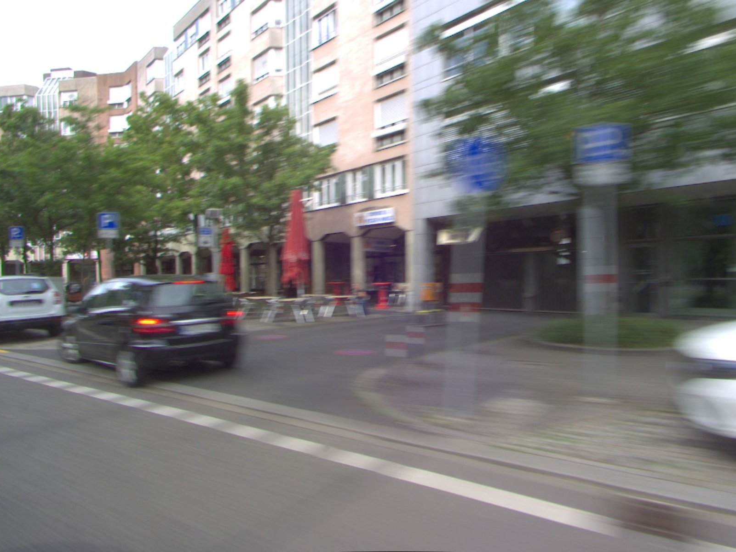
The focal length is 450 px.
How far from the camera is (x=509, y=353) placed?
28.9 ft

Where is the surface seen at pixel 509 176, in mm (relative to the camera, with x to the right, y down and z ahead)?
(2236, -1511, 7031)

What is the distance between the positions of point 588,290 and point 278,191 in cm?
1197

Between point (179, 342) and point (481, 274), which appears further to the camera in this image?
point (481, 274)

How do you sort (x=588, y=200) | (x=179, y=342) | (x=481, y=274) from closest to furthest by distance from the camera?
(x=179, y=342), (x=588, y=200), (x=481, y=274)

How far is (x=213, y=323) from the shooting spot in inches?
286

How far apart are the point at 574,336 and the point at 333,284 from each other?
14.8 m

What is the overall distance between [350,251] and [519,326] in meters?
13.7

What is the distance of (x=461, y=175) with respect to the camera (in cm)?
461

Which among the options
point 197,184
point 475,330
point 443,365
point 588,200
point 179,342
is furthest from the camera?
point 197,184

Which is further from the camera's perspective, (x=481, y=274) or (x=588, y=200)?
(x=481, y=274)

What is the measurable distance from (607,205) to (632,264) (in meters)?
7.67

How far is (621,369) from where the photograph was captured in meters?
7.09

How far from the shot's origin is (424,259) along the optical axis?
59.9ft

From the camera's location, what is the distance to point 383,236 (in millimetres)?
22113

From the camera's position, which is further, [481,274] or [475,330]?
[481,274]

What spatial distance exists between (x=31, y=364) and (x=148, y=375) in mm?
3036

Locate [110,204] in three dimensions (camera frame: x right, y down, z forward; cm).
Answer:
(-806, -215, 1472)

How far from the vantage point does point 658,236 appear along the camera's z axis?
14.2 m

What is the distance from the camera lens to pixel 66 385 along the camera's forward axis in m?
6.98

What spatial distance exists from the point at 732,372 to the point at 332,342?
27.0 ft

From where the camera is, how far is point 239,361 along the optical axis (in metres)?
7.90

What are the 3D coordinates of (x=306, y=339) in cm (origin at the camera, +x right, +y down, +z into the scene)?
(-150, 151, 1123)
